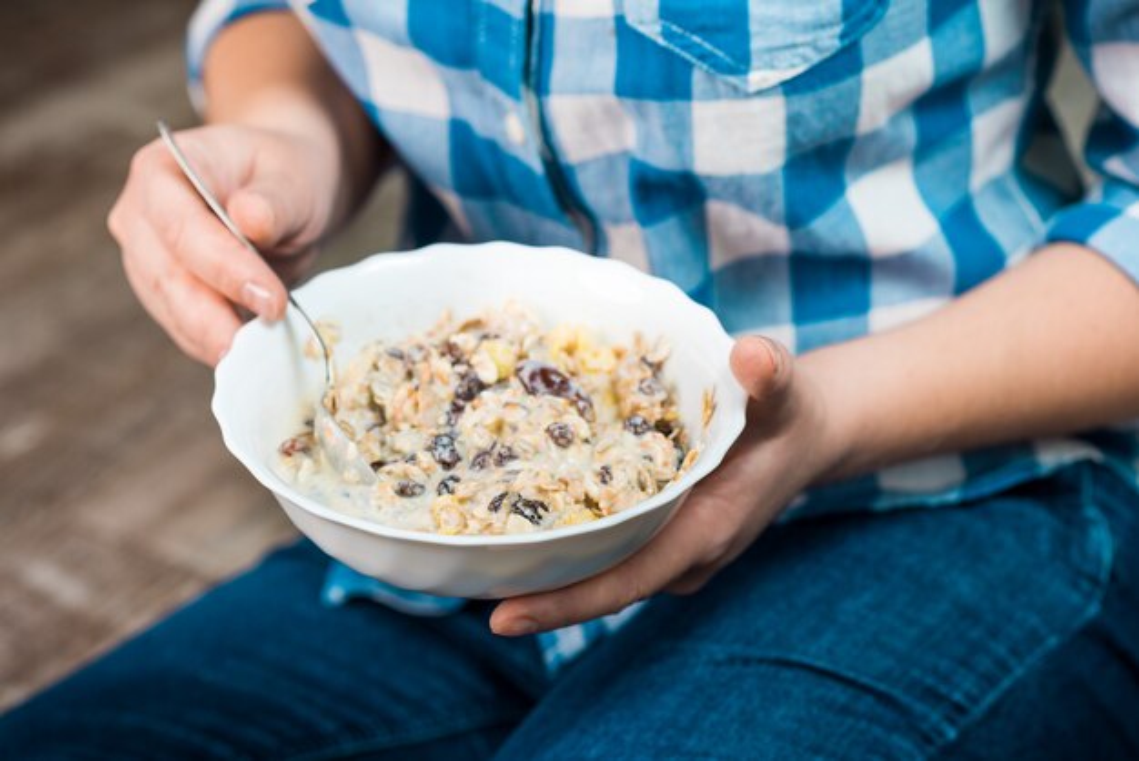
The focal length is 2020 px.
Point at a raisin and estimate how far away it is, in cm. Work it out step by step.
Position in the image: (554, 385)
Endpoints: (519, 365), (592, 408)
Size in the image = √((592 − 519)² + (408 − 365)²) = 85 px
Physical size ≈ 2.8 cm
Depth = focal length × physical size / size in the image = 2020 × 2.8 / 85 = 66.5 cm
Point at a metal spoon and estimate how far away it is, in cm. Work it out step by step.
Position in the image: (326, 405)
Endpoints: (162, 121), (366, 481)
Size in the image = √((366 − 162)² + (481 − 121)²) = 414 px
Physical size ≈ 13.1 cm
Depth = focal length × physical size / size in the image = 2020 × 13.1 / 414 = 63.9 cm
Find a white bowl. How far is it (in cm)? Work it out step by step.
Position in the image: (417, 304)
Endpoints: (217, 414), (737, 388)
Size in the image = √((737 − 217)² + (414 − 388)²) = 521 px
Physical size ≈ 17.1 cm
Depth = focal length × physical size / size in the image = 2020 × 17.1 / 521 = 66.3 cm
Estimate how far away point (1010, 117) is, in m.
0.771
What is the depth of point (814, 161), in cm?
74.0
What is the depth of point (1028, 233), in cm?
78.2
